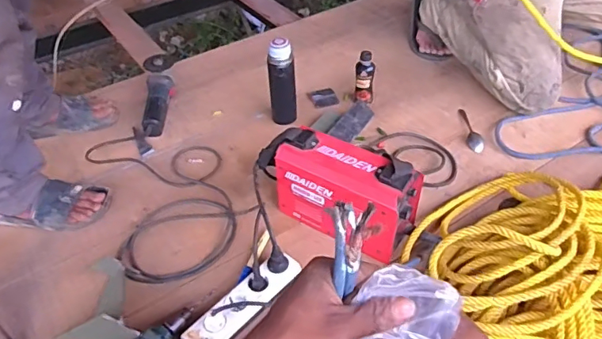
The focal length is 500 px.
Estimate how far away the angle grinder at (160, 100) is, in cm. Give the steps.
Edges: (159, 53), (157, 136)
Physical size ≈ 22.3 cm
Size in pixels = √((159 − 157)² + (136 − 53)²) = 83 px
Depth = focal length × physical size / size in pixels = 500 × 22.3 / 83 = 134.3 cm
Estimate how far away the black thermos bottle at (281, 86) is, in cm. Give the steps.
Edges: (278, 37), (286, 124)
Physical size ≈ 21.6 cm
Size in pixels = √((286 − 278)² + (124 − 37)²) = 87 px
Depth = focal length × physical size / size in pixels = 500 × 21.6 / 87 = 124.1 cm
